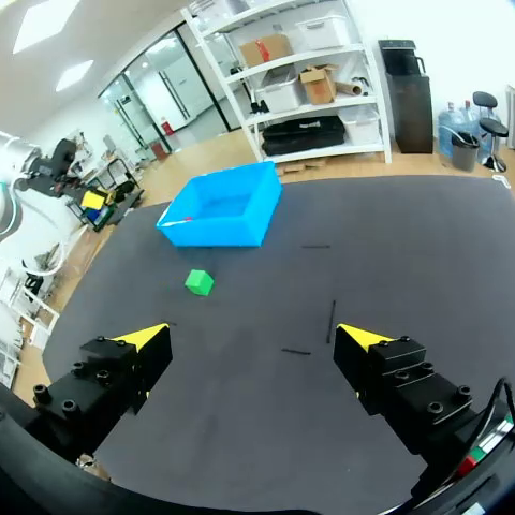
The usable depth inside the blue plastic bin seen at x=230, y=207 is 0.071 m.
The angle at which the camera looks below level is 45 degrees.
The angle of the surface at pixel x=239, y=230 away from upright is 4 degrees.
